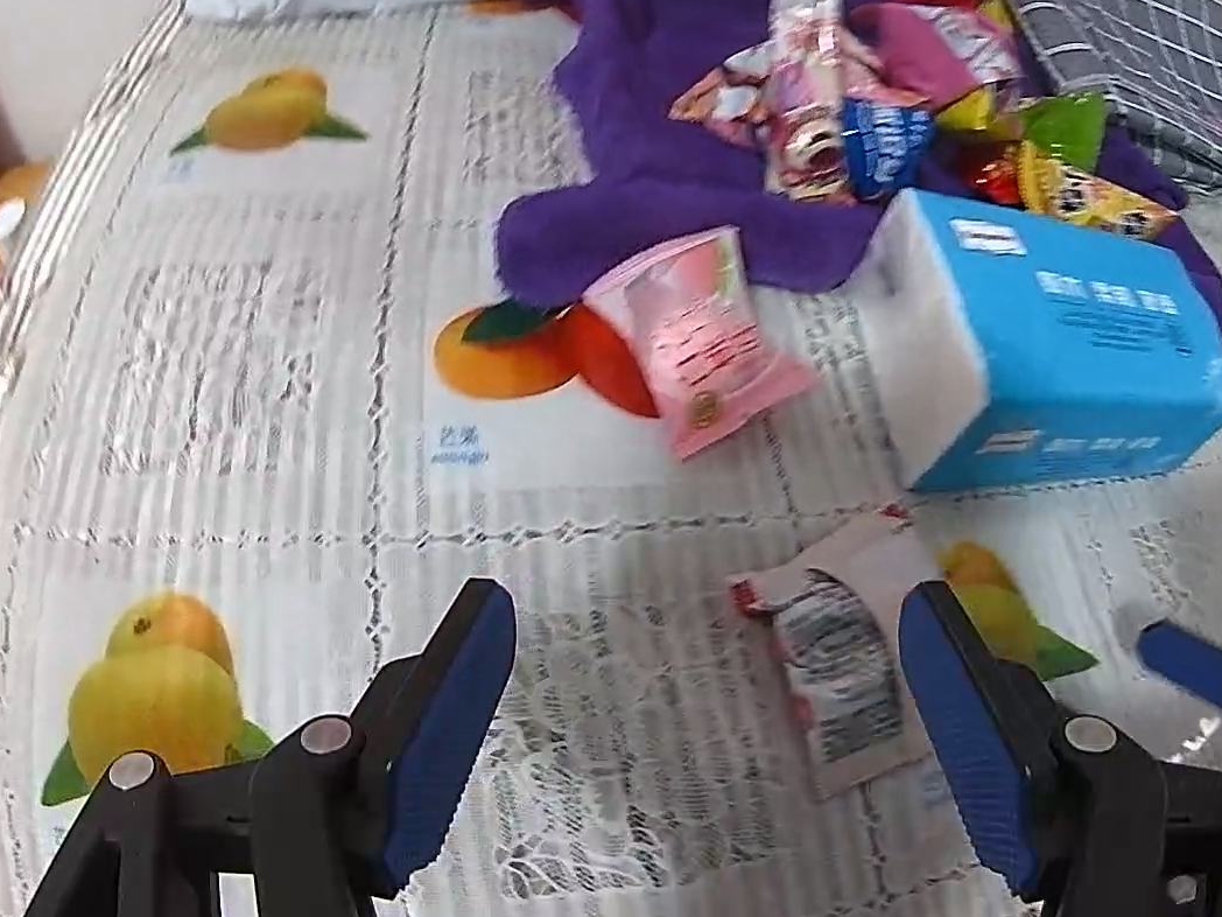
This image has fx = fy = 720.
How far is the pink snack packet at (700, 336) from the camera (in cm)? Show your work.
True size ≈ 6.4 cm
Opposite edges: (649, 248), (749, 419)
Size in the image = √((749 - 649)² + (419 - 248)²) = 198 px
Distance from the camera = focal length × true size / size in the image = 720 × 6.4 / 198 = 23.3 cm
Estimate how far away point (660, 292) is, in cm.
21.8
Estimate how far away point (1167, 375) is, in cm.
21.8
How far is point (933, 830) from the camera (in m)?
0.171
